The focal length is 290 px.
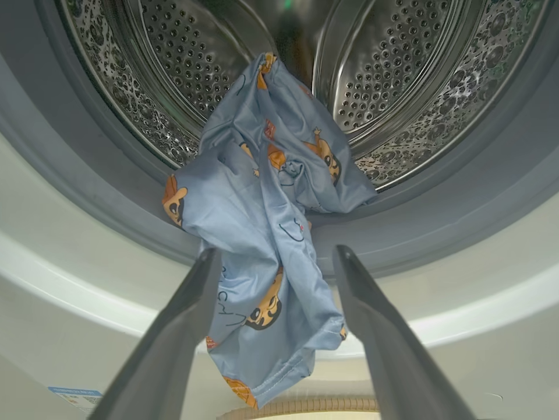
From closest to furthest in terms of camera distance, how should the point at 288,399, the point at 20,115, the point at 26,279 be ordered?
the point at 20,115 < the point at 26,279 < the point at 288,399

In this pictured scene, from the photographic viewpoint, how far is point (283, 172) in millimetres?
208

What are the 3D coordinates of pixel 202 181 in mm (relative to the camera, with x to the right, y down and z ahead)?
(-47, -18, 174)

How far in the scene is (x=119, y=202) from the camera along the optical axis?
16.4 cm

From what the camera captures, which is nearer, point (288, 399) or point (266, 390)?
point (266, 390)

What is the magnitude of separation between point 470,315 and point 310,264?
143 mm

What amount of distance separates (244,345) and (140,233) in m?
0.103

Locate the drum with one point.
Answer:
(400, 76)

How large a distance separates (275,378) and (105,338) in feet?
0.498

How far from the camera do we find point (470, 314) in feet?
0.721

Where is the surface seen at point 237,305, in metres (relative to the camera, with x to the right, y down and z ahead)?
(-0.026, 0.060, 0.180)

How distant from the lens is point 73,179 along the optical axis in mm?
154

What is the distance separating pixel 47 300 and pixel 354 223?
0.757ft

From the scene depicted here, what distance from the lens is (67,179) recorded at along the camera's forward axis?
153 mm

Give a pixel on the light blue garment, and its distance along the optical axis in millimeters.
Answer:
[260,233], 178 millimeters

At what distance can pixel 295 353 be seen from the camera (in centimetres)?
18.6

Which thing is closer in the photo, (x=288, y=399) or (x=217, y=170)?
(x=217, y=170)

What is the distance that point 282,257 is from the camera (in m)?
0.179

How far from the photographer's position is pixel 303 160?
0.212 m
